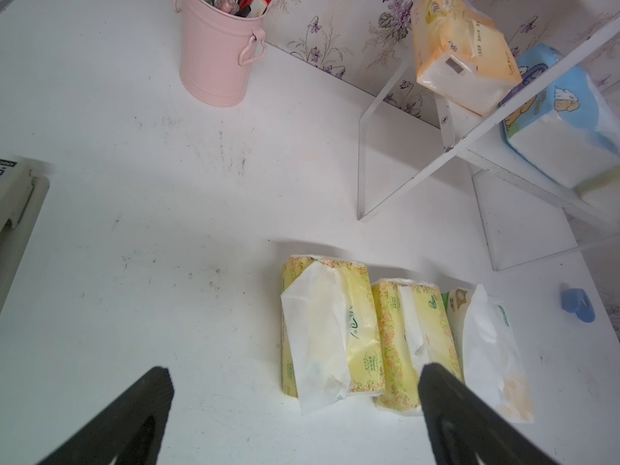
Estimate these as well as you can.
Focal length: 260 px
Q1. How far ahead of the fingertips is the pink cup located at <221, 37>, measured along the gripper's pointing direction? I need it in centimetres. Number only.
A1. 28.3

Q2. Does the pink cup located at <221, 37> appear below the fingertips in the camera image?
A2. no

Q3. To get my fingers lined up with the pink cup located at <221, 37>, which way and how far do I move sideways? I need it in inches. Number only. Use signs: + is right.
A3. -3.3

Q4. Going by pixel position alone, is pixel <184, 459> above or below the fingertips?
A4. below

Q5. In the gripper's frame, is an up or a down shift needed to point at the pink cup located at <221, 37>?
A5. up

